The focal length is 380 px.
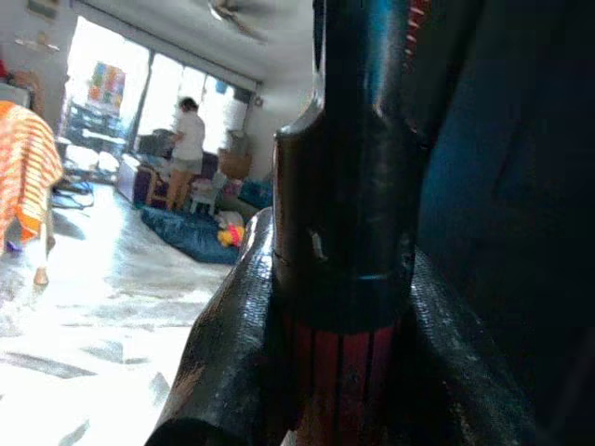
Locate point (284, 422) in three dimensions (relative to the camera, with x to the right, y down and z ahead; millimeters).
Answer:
(-2, 33, 61)

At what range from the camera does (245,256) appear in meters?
0.07

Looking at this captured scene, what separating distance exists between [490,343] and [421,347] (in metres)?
0.01

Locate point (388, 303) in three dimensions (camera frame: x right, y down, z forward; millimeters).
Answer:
(14, 13, 58)

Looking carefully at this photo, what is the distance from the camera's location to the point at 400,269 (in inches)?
2.30

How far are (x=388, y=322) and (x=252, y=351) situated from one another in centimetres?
2.1

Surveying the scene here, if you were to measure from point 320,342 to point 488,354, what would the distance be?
0.082 ft

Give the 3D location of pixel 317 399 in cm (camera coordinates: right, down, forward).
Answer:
(0.3, 3.0, 6.3)

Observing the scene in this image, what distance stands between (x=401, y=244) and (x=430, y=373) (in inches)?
0.74

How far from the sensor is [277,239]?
61mm

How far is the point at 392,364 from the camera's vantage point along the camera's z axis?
0.199 feet

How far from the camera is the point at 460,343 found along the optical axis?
5.6cm

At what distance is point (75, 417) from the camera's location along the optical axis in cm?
118.4

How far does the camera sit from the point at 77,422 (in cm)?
117.1

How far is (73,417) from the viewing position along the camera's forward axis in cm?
118.1

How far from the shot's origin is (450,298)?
6.3 centimetres
